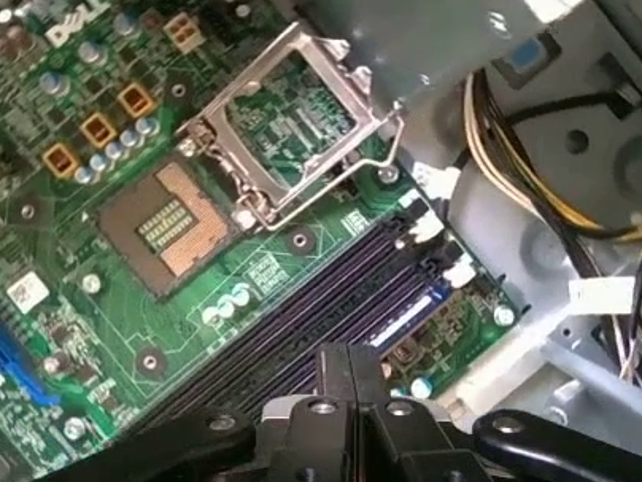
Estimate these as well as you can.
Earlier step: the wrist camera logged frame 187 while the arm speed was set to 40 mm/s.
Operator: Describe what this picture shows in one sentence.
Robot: A black gripper is held over a green computer motherboard in a metal case, with a raised metal frame beside the processor socket, long memory slots and bundled cables.
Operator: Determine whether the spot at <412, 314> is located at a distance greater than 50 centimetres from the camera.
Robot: no
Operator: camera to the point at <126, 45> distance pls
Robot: Its depth is about 23.5 centimetres.
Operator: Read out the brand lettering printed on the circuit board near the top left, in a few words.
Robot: DELL, in white letters
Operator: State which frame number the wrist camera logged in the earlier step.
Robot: The wrist camera logged frame 187.
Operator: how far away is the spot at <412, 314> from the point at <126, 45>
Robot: Best guess: 14.8 centimetres.
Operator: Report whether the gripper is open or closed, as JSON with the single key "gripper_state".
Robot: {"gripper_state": "closed"}
